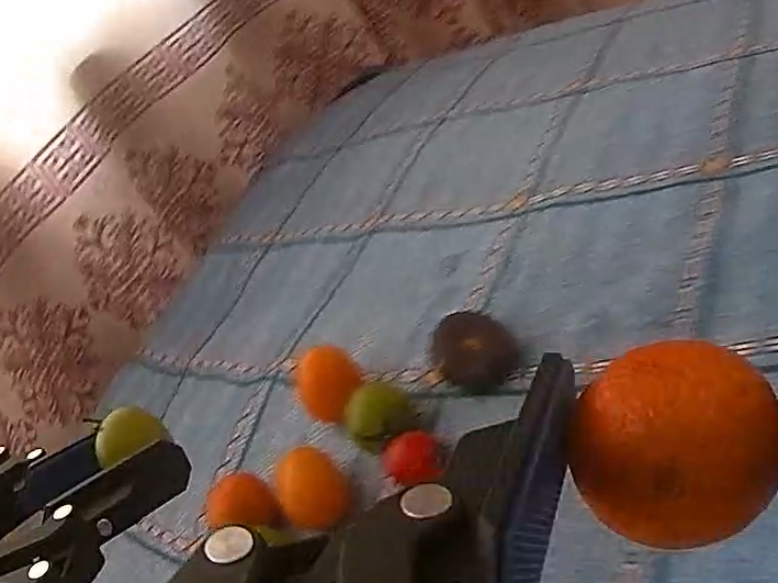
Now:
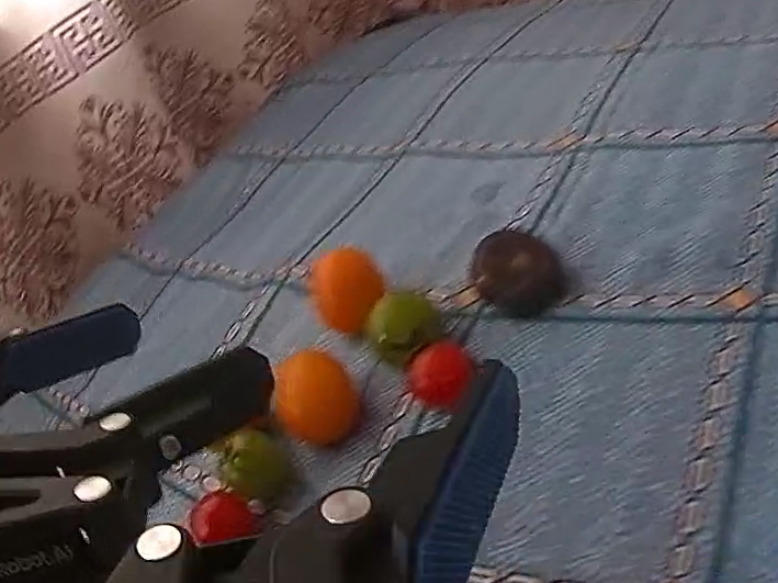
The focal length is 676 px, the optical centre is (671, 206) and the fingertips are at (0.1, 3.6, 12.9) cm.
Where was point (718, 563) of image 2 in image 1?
out of view
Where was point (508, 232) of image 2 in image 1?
[462, 312]
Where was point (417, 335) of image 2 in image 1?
[387, 426]
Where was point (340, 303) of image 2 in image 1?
[321, 398]
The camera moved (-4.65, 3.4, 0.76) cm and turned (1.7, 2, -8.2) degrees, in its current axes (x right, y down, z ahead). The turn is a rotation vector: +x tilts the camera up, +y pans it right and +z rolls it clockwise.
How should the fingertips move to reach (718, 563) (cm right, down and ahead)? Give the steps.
In image 1: out of view, so can't triangulate
Depth by eye ≈ 18.0 cm
Right of the camera ≈ 1.4 cm
Down from the camera ≈ 10.6 cm
From the fingertips = (right, down, depth) - fingertips = (1.4, 10.6, 18.0) - (0.1, 3.6, 12.9) = (1.3, 7.0, 5.1) cm
Between the fingers? no
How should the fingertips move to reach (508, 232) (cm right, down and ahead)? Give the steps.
In image 1: (462, 312)
Lens distortion: too large to triangulate
Depth by eye ≈ 29.3 cm
Right of the camera ≈ -7.2 cm
Down from the camera ≈ 1.2 cm
From the fingertips = (right, down, depth) - fingertips = (-7.2, 1.2, 29.3) - (0.1, 3.6, 12.9) = (-7.3, -2.4, 16.4) cm
Between the fingers? no
